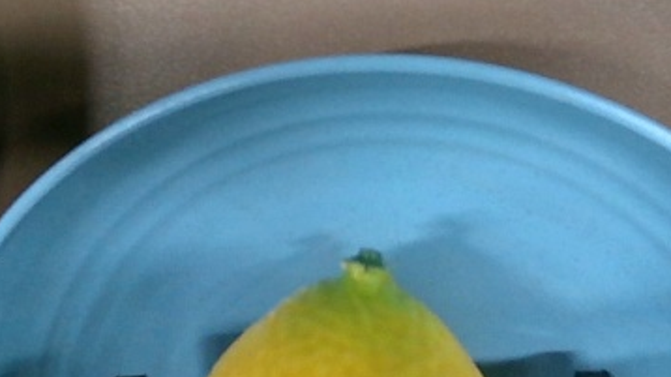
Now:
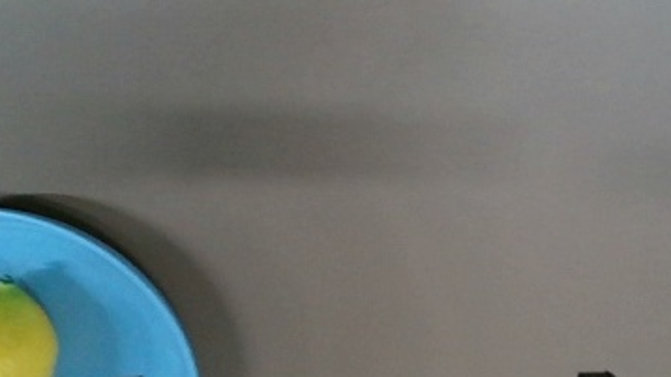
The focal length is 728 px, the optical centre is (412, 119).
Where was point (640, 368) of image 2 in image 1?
out of view
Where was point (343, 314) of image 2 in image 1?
out of view
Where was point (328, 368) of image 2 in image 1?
out of view
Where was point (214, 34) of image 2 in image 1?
out of view
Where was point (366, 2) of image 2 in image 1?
out of view
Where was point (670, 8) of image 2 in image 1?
out of view
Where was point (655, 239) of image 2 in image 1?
out of view
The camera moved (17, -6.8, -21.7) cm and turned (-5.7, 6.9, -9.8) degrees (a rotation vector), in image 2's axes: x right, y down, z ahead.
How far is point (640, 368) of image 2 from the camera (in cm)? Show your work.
Match in image 1: out of view, so can't triangulate
Estimated depth ~ 38.7 cm
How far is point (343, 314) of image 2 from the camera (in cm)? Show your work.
Match in image 1: out of view, so can't triangulate
Estimated depth ~ 38.2 cm
